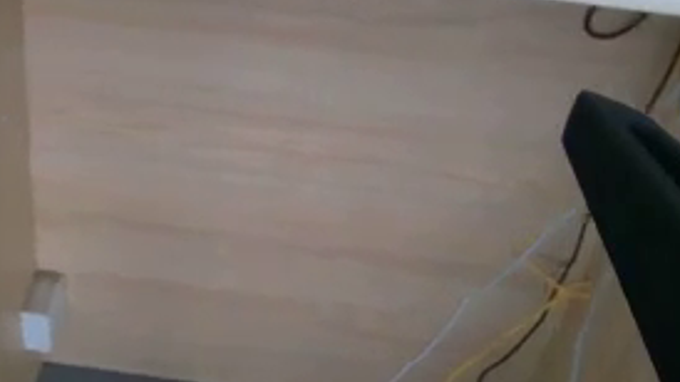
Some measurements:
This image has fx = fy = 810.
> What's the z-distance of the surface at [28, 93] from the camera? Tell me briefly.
The surface at [28, 93] has a depth from the camera of 893 millimeters.
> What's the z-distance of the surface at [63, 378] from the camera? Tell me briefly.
The surface at [63, 378] has a depth from the camera of 1164 millimeters.
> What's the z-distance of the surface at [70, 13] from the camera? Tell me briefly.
The surface at [70, 13] has a depth from the camera of 833 millimeters.
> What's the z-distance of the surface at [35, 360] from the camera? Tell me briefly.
The surface at [35, 360] has a depth from the camera of 1137 millimeters.
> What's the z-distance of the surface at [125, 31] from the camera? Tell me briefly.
The surface at [125, 31] has a depth from the camera of 851 millimeters.
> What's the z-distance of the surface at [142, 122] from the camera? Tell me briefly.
The surface at [142, 122] has a depth from the camera of 929 millimeters.
